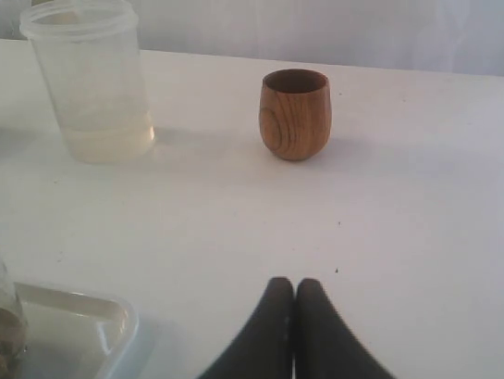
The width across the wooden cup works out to 7.6 cm.
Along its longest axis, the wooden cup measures 10.7 cm.
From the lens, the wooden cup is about 46.5 cm away.
